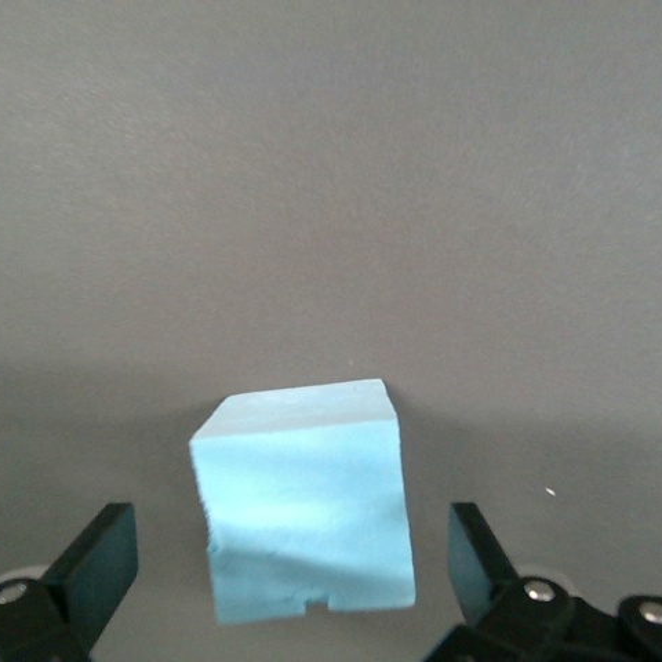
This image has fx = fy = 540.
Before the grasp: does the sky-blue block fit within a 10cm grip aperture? yep
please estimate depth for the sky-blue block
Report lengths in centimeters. 15.7cm
